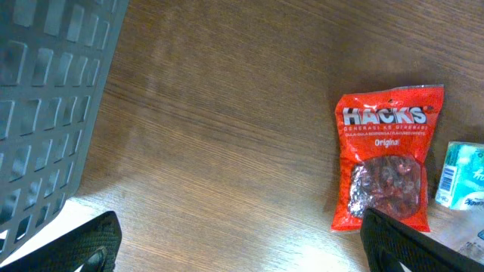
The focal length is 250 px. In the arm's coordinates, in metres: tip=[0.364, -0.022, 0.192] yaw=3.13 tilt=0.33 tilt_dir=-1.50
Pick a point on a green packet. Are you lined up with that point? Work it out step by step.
Green packet: at (461, 186)
Spot straight below the gripper: (246, 143)
Error right in the image: about 0.240 m
Error up in the image: about -0.040 m
Image right, in the arm's axes = (cos(yaw), sin(yaw)) = (cos(3.13), sin(3.13)) = (-1.000, 0.012)
Image up, in the arm's axes = (-sin(yaw), cos(yaw)) = (-0.012, -1.000)
Move = error right * image right + error up * image up = 0.240 * (-1.000, 0.012) + (-0.040) * (-0.012, -1.000) = (-0.240, 0.043) m
Target = tip + move = (0.364, -0.022) + (-0.240, 0.043) = (0.124, 0.021) m
Distance to move = sqrt((-0.240)^2 + 0.043^2) = 0.244 m
Lined up (within 0.02 m)? 0.244 >= 0.02, so no
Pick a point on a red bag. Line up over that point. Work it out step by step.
Red bag: at (386, 119)
Spot straight below the gripper: (246, 143)
Error right in the image: about 0.149 m
Error up in the image: about 0.032 m
Image right, in the arm's axes = (cos(yaw), sin(yaw)) = (cos(3.13), sin(3.13)) = (-1.000, 0.012)
Image up, in the arm's axes = (-sin(yaw), cos(yaw)) = (-0.012, -1.000)
Move = error right * image right + error up * image up = 0.149 * (-1.000, 0.012) + 0.032 * (-0.012, -1.000) = (-0.149, -0.030) m
Target = tip + move = (0.364, -0.022) + (-0.149, -0.030) = (0.215, -0.052) m
Distance to move = sqrt((-0.149)^2 + (-0.030)^2) = 0.152 m
Already lined up (within 0.02 m)? 0.152 >= 0.02, so no
